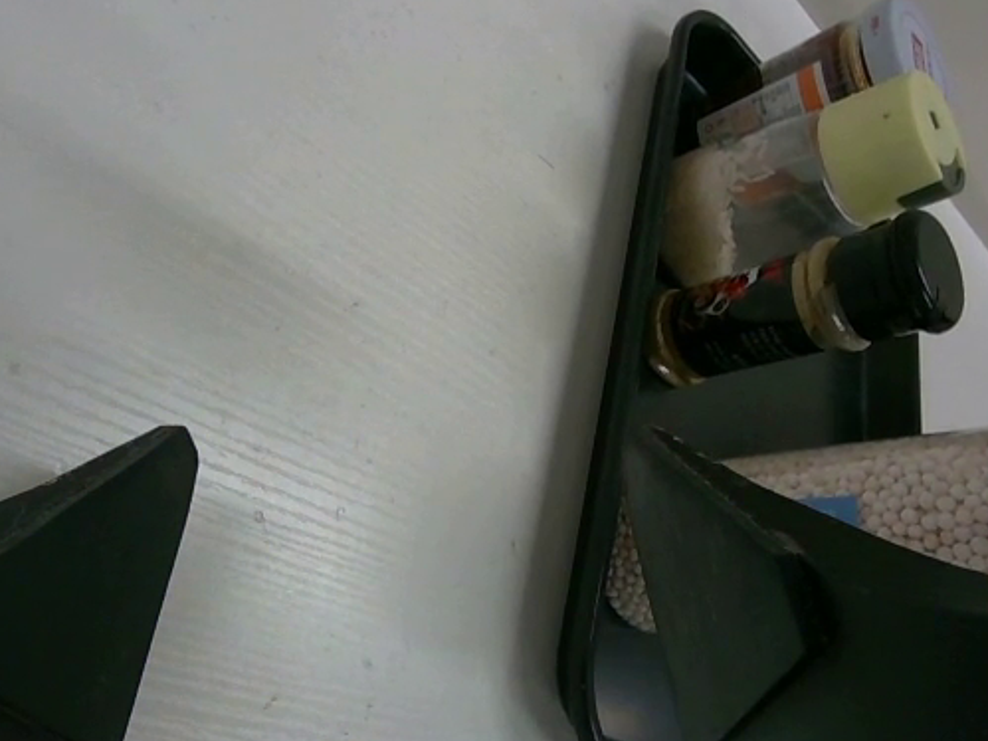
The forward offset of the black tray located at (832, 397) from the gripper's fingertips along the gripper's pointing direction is 165 mm.
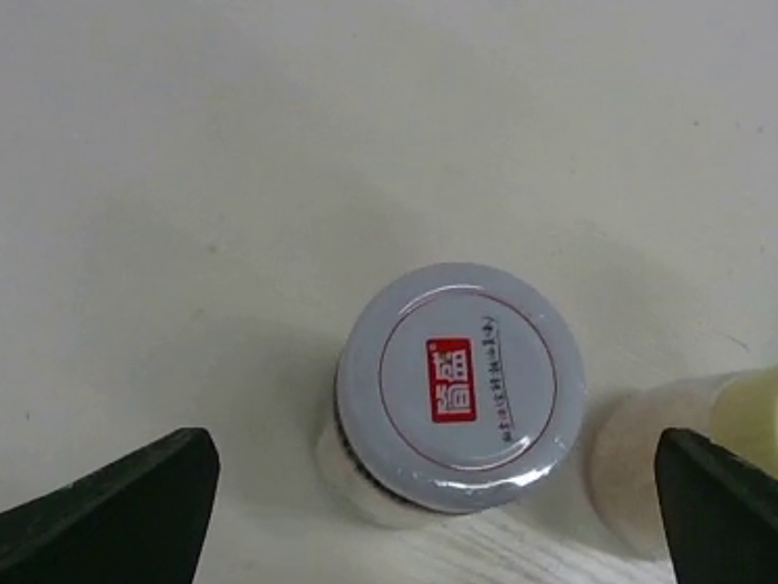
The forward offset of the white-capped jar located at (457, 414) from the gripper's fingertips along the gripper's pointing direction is 32 mm.
